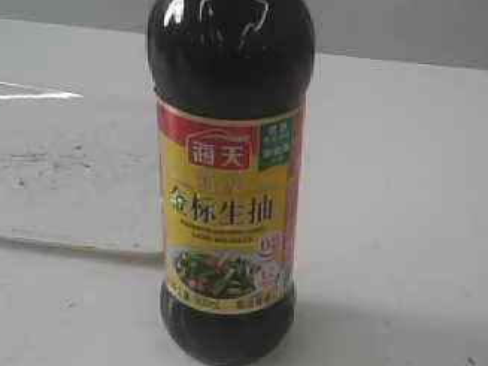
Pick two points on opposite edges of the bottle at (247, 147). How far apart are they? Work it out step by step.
True size ≈ 5.4 cm
Endpoints: (160, 147), (300, 147)
Size in pixels = 300 - 160 = 140 px
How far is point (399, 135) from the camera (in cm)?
57.2
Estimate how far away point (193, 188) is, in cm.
28.6
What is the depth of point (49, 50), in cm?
67.1
